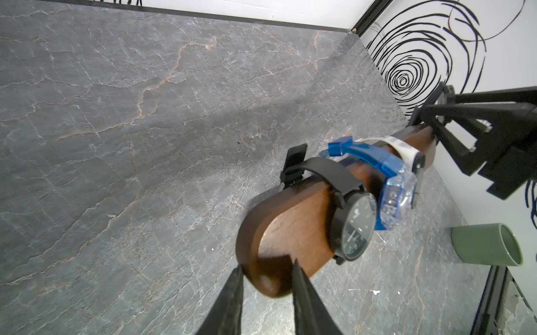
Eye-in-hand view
Where does the blue watch at 401,180 sit, left or right, with respect to the gripper?
right
Lateral offset, tool tip to the black-dial watch at 351,229?
right: 1.9 in
Determine whether the dark brown T-shaped stand at 282,234 is within 1.7 in of the end-effector fingertips. Answer yes or no.
yes
What is the depth value of the black-dial watch at 351,229?
about 4.2 in
From the fingertips, how far forward (along the gripper axis) is the blue watch at 401,180?
about 1.6 in
